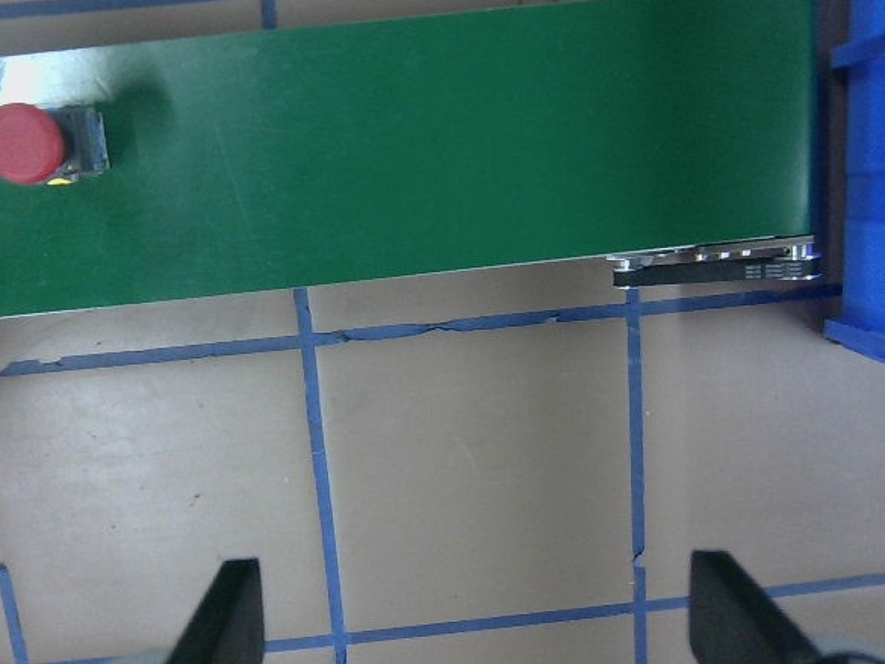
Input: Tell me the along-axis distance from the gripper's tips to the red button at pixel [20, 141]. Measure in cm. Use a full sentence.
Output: For the fingertips to be even with the red button at pixel [20, 141], the arm must advance 21.5 cm.
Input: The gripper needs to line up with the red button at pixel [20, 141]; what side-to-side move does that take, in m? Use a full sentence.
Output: The sideways correction needed to align the end effector with the red button at pixel [20, 141] is 0.218 m left.
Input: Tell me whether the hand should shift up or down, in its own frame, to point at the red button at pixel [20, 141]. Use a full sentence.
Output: In gripper coordinates, the vertical direction toward the red button at pixel [20, 141] is up.
